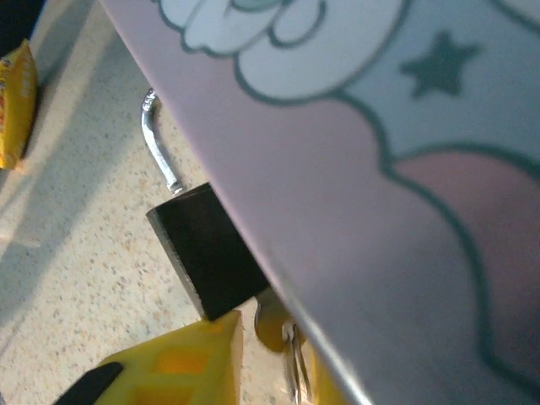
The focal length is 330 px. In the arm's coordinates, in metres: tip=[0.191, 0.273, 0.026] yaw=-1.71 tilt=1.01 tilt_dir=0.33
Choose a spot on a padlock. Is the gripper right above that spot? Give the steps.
Padlock: at (206, 253)
Where the gripper would land: (276, 328)
Gap right in the image ≈ 0.004 m
Gap up in the image ≈ 0.015 m
Image right, in the arm's axes = (cos(yaw), sin(yaw)) = (cos(-1.71), sin(-1.71)) = (-0.139, -0.990)
Image up, in the arm's axes = (-sin(yaw), cos(yaw)) = (0.990, -0.139)
Move = gap right × image right + gap up × image up = 0.004 × (-0.139, -0.990) + 0.015 × (0.990, -0.139) = (0.014, -0.006) m
Goal = tip + move = (0.191, 0.273) + (0.014, -0.006) = (0.205, 0.267) m
Length of the move = √(0.014² + (-0.006)²) = 0.015 m
Lined up (within 0.02 m)? 0.015 < 0.02, so yes
